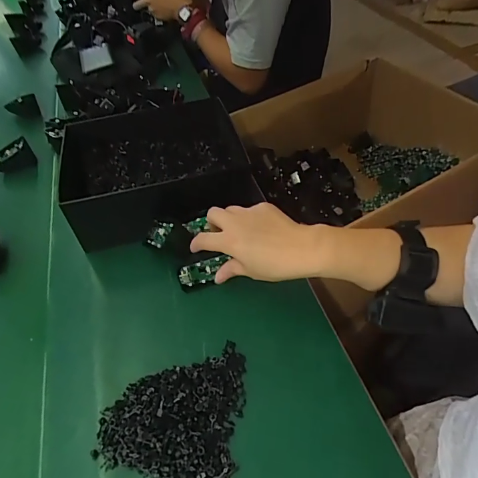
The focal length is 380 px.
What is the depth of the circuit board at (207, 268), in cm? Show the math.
Edge pixels: (177, 274), (230, 258)
Actual size ≈ 6.5 cm
Apparent size = sqrt((230 - 177)^2 + (274 - 258)^2) = 55 px
Distance from the camera = focal length * actual size / apparent size = 380 * 6.5 / 55 = 44.9 cm
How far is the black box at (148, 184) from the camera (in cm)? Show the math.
Edge pixels: (58, 196), (246, 153)
Actual size ≈ 27.3 cm
Apparent size = sqrt((246 - 58)^2 + (196 - 153)^2) = 193 px
Distance from the camera = focal length * actual size / apparent size = 380 * 27.3 / 193 = 53.8 cm
